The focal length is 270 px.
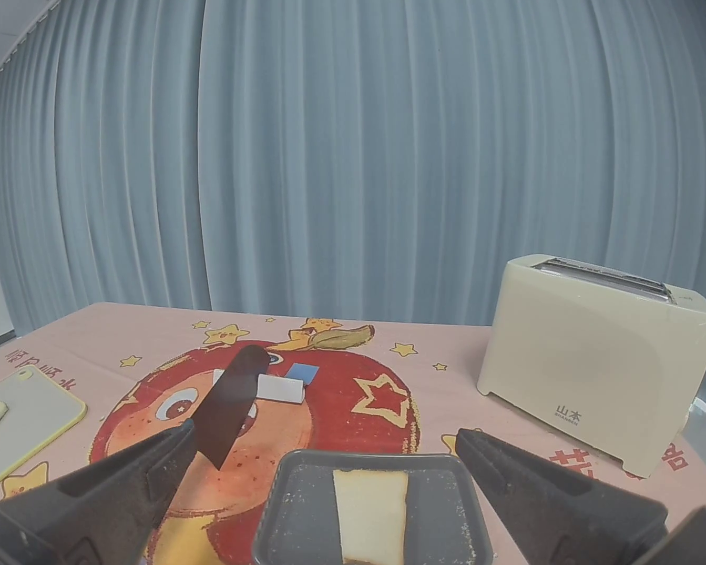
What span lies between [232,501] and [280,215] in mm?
980

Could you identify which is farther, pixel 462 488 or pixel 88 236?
pixel 88 236

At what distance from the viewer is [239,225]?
1.026 m

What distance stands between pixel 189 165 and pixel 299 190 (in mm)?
489

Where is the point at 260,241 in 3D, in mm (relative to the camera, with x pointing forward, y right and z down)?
(1025, -359, -162)

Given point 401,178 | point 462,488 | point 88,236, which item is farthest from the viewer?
point 88,236

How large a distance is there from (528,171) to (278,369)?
3.347 feet

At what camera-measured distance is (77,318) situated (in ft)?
1.604

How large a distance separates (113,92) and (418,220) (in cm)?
160.7

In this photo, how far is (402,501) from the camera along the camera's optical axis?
0.163 m

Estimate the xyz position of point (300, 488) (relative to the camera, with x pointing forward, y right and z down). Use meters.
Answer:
(0.176, -0.038, 0.160)

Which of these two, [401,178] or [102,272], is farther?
[102,272]

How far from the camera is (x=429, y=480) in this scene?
19.0 cm

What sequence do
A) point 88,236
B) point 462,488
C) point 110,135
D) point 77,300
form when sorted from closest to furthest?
point 462,488
point 110,135
point 88,236
point 77,300

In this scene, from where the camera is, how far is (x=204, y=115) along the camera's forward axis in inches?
34.63

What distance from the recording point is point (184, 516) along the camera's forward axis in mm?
142

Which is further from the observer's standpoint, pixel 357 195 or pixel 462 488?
pixel 357 195

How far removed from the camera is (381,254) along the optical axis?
0.986 meters

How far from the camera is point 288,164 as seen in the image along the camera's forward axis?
94.1cm

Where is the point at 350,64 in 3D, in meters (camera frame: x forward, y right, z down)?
(0.815, 0.005, -0.765)

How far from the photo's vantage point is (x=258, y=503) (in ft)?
0.547

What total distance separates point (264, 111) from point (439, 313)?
1.010m

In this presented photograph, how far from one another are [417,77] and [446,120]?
177 millimetres
